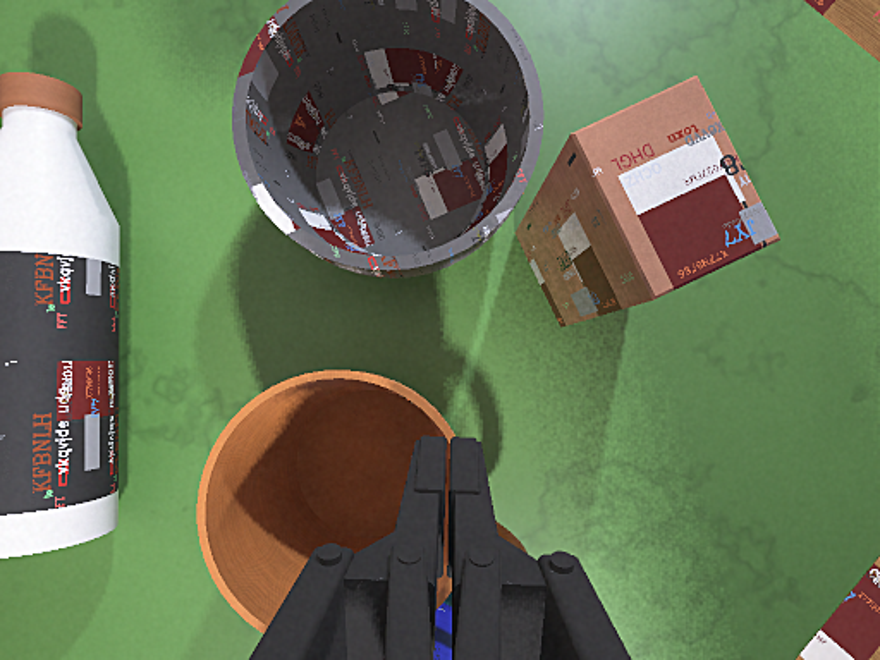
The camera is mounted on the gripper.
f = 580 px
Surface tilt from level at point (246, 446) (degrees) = 86
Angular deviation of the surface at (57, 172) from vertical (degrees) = 36
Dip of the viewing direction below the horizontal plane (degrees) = 87
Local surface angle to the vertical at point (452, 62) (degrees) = 12
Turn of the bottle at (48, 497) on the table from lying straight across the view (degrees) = 88
